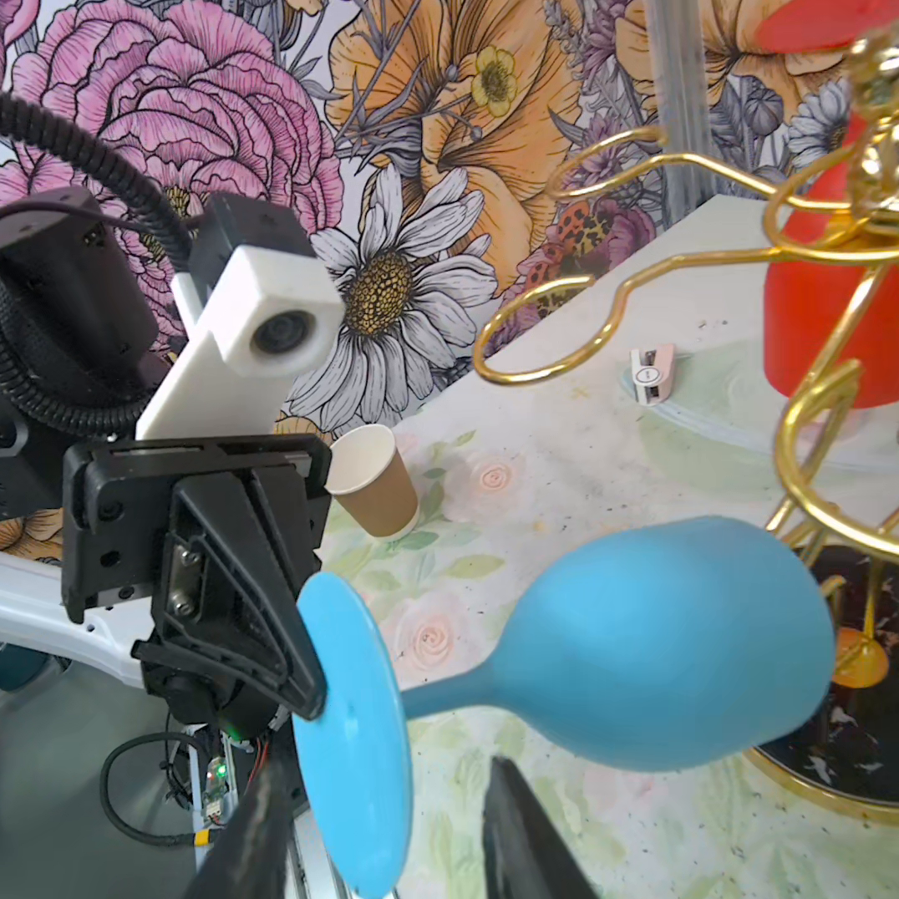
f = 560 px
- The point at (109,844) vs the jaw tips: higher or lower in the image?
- Lower
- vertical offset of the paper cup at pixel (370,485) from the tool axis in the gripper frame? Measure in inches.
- Down: 6.4 inches
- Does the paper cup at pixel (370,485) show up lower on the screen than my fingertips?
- No
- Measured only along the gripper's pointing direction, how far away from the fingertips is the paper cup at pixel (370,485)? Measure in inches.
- 15.9 inches
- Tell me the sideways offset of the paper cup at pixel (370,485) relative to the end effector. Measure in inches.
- Left: 0.3 inches
